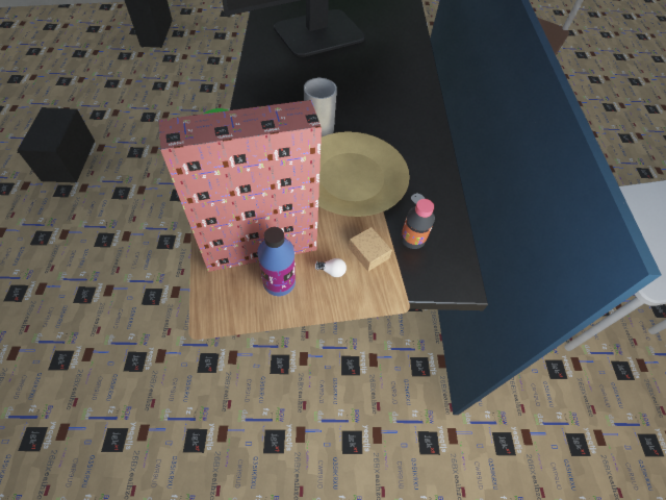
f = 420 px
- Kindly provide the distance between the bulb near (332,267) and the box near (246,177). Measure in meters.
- 0.234 m.
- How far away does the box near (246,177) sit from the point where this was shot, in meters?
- 0.578 m.
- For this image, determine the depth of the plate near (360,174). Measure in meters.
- 0.890 m.
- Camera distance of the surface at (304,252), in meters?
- 0.781 m.
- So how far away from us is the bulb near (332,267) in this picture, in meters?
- 0.733 m.
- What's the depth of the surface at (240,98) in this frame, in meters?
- 1.009 m.
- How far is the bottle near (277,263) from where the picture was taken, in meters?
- 0.643 m.
